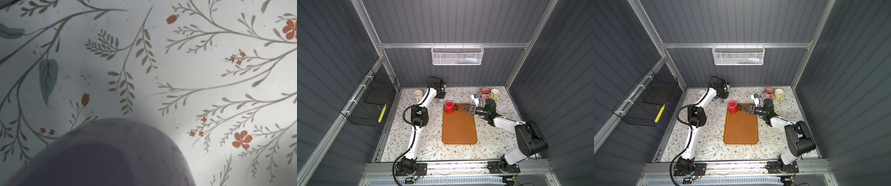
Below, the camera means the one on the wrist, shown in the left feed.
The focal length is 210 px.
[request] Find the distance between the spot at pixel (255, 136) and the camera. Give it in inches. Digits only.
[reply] 5.5
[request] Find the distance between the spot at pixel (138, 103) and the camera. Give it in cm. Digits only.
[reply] 16.6
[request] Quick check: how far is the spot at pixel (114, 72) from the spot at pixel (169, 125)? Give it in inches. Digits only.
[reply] 2.2
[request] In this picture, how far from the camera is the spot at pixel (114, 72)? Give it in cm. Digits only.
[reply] 17.3
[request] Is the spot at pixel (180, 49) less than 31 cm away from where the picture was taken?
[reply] yes
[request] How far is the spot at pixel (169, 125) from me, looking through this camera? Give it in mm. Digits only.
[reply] 158
